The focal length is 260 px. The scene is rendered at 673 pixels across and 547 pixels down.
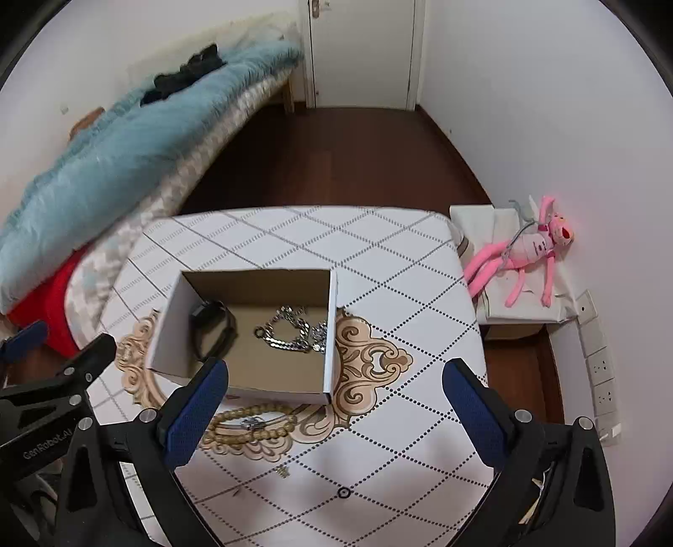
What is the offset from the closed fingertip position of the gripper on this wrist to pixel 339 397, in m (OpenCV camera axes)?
(0.004, 0.079, 0.120)

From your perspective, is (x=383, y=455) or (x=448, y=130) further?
(x=448, y=130)

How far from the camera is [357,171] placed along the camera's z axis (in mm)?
1236

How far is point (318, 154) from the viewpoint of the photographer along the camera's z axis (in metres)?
1.340

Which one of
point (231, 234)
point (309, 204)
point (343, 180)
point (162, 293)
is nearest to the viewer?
point (162, 293)

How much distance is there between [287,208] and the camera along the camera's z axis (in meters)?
0.409

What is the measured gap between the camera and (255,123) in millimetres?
1695

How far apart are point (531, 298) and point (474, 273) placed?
7.92 inches

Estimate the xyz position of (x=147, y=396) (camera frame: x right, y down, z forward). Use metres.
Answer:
(-0.235, 0.138, 0.240)

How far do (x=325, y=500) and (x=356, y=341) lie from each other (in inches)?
7.01

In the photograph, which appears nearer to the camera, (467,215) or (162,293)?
(162,293)

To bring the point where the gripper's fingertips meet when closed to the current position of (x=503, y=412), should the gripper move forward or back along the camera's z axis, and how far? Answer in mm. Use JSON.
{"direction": "back", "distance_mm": 65}

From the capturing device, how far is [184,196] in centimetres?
54.2

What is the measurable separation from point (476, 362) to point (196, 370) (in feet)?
1.075

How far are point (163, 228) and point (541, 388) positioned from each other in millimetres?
1122

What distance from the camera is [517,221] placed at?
0.693 m

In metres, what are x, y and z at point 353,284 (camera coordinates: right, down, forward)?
(0.023, -0.002, 0.325)

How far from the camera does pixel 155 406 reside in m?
0.234

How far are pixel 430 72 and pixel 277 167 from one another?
1.385 m

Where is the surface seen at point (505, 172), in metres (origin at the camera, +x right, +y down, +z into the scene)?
(0.700, -0.463, 0.817)

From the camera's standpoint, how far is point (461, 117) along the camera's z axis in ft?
3.595

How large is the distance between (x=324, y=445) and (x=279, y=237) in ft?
0.934

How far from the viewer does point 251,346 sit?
0.920ft

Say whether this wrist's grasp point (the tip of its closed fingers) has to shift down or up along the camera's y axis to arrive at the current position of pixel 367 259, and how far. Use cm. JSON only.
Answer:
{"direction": "up", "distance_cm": 7.2}

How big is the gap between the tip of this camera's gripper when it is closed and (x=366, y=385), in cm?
14.8

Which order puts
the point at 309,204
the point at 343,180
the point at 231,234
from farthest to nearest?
the point at 343,180
the point at 309,204
the point at 231,234

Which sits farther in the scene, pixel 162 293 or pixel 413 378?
pixel 162 293
